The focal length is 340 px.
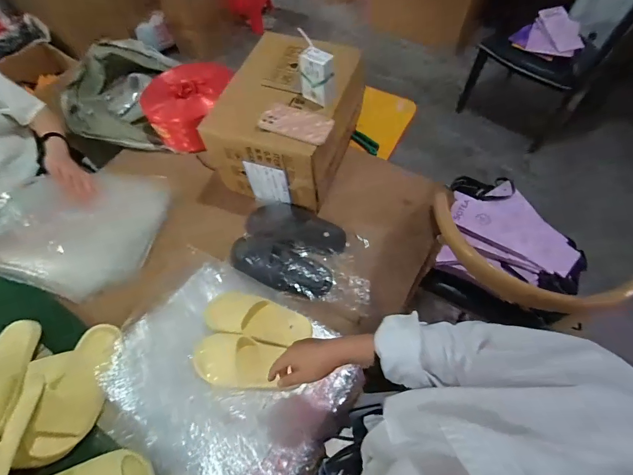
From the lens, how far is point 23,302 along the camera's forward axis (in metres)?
0.853

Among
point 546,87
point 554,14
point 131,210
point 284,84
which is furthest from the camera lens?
point 546,87

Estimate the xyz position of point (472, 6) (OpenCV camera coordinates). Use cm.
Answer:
(78.8, -115.8, 173.2)

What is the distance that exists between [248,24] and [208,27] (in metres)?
0.234

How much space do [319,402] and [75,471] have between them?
44.8cm

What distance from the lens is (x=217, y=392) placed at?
68.9cm

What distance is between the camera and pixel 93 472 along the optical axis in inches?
24.21

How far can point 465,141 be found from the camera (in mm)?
1665

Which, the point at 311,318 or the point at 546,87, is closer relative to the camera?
the point at 311,318

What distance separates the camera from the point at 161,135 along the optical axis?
3.302 ft

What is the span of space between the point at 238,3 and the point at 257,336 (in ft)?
6.747

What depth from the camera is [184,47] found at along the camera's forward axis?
80.37 inches

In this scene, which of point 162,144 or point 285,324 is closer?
point 285,324

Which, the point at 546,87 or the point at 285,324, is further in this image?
the point at 546,87

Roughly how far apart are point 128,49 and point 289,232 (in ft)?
3.036

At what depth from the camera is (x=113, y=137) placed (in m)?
1.096

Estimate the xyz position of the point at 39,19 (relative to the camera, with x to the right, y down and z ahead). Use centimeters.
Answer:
(-134.1, -105.2, 173.6)

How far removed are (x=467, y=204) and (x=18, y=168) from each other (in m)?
1.345

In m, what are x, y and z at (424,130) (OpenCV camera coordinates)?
(0.563, -0.551, 1.774)

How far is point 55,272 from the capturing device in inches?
34.51

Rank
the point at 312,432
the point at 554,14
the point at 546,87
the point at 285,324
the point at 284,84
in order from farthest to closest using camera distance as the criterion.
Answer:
the point at 546,87 > the point at 554,14 > the point at 284,84 > the point at 285,324 > the point at 312,432

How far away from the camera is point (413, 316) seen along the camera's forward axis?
1.629 feet

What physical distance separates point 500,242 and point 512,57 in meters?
1.167
